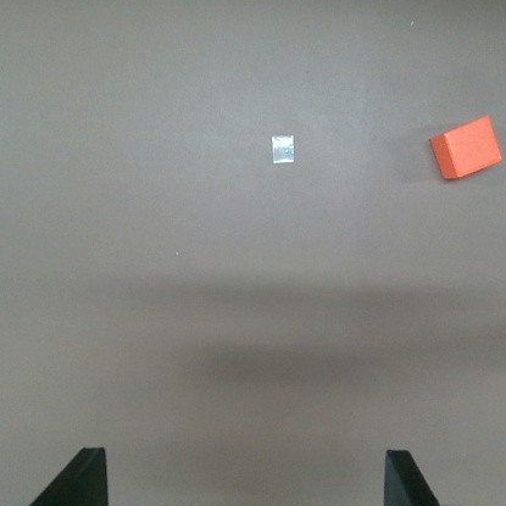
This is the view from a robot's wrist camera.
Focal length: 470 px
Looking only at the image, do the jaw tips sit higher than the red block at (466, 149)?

no

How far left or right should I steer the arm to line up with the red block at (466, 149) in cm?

right: 20.8

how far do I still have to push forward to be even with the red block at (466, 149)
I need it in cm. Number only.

34.6

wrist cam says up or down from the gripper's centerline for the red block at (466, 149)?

up

